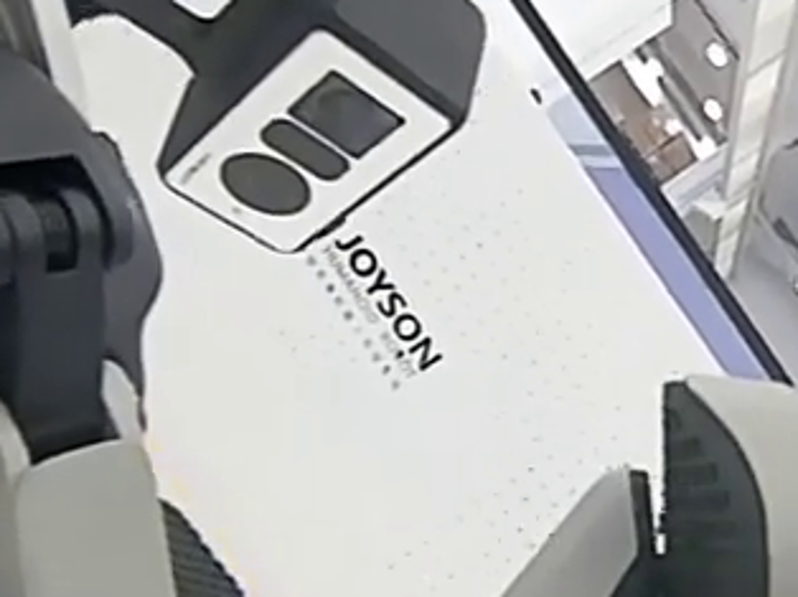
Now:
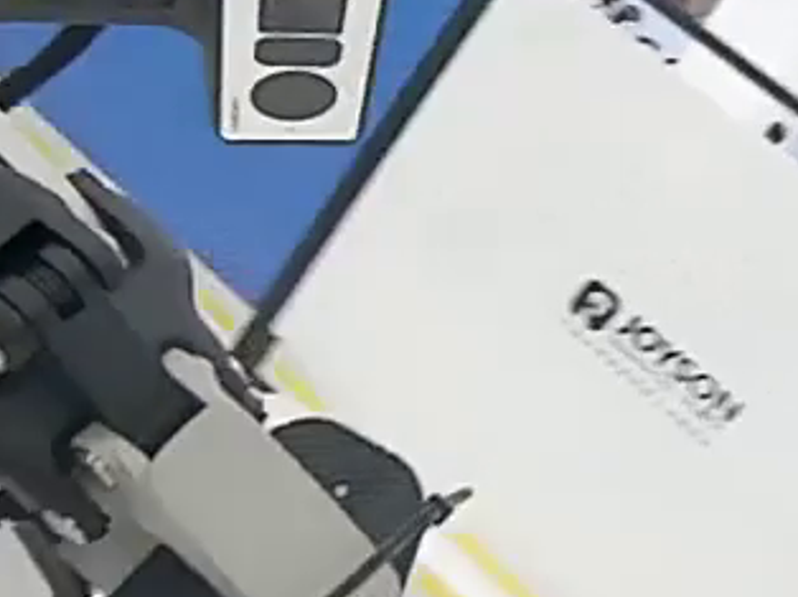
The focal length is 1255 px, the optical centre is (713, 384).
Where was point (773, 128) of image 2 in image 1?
[540, 91]
